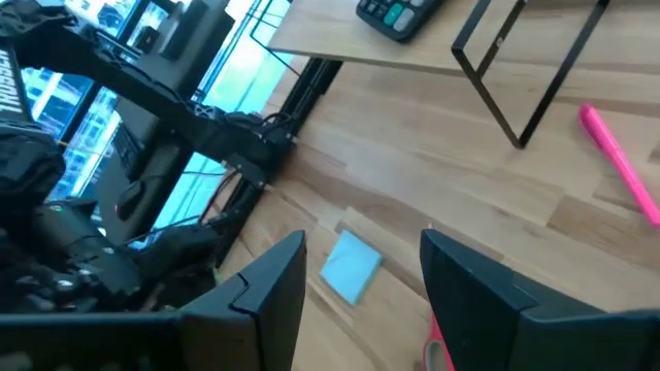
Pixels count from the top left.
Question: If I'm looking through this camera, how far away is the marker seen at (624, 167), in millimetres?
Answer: The camera is 307 millimetres from the marker seen at (624, 167).

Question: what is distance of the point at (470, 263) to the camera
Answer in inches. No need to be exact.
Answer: The depth is 3 inches.

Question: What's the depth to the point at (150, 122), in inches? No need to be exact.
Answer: The camera is 39 inches from the point at (150, 122).

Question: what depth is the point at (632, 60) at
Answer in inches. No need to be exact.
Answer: Roughly 13 inches.

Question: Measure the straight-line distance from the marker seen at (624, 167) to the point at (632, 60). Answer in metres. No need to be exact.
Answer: Looks like 0.12 metres.

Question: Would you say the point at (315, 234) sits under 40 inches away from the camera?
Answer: yes

